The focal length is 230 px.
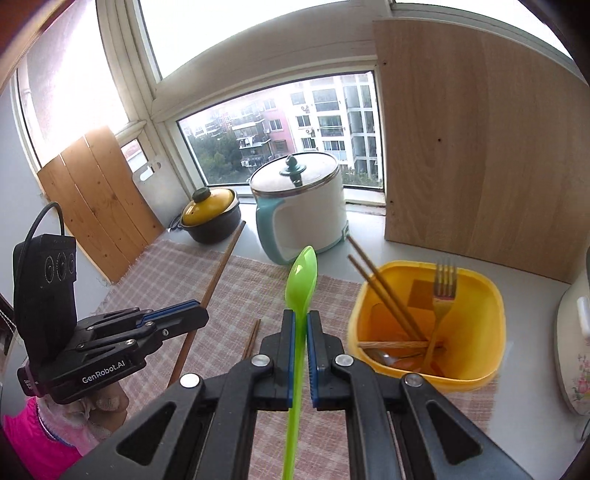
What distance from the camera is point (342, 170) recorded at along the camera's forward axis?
0.54 metres

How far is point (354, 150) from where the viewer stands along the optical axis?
0.49 m

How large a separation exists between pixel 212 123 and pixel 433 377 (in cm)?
75.2

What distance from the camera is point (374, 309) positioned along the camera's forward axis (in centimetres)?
21.4

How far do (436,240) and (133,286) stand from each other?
29.53 inches

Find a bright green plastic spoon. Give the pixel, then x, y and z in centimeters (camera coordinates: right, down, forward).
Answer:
(303, 277), at (0.5, 2.1, 12.5)

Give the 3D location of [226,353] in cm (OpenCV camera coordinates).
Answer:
(-11.2, 18.1, 32.3)

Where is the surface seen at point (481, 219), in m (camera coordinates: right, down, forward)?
(0.325, -0.043, 0.296)

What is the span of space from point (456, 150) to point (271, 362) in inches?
14.77

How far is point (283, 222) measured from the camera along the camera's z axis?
1.209 ft

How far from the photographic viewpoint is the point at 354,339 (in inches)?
6.41

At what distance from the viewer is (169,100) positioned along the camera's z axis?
1.663 ft

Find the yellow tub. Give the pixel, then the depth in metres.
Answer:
[476,369], 0.138 metres

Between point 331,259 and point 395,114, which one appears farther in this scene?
point 331,259

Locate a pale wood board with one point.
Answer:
(479, 147)

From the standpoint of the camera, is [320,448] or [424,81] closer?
[320,448]

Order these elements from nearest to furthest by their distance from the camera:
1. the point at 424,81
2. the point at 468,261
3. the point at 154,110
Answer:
the point at 424,81
the point at 468,261
the point at 154,110

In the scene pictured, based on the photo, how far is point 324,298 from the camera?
36.2 centimetres

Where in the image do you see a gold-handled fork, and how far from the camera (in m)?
(445,291), 0.179 m

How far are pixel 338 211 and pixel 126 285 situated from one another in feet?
2.04

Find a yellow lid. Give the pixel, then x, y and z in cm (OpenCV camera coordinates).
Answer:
[210, 218], at (-19.8, -5.3, 50.3)

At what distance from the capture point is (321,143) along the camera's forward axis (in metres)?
0.52
